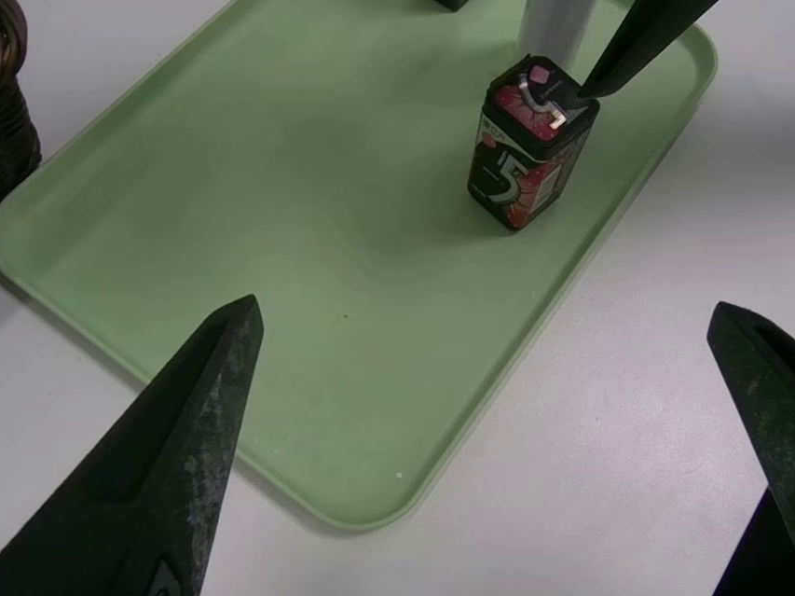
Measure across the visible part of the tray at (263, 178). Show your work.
Actual size: about 27.1 cm
Edges: (194, 34), (551, 306)
Size in pixels = sqrt((551 - 194)^2 + (306 - 34)^2) = 449 px
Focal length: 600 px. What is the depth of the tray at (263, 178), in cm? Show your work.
Depth = focal length * actual size / size in pixels = 600 * 27.1 / 449 = 36.2 cm
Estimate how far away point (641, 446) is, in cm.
30.8
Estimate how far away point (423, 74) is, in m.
0.37
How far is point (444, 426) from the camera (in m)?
0.30
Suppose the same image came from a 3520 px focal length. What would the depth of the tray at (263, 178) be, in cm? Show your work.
Depth = focal length * actual size / size in pixels = 3520 * 27.1 / 449 = 212.5 cm
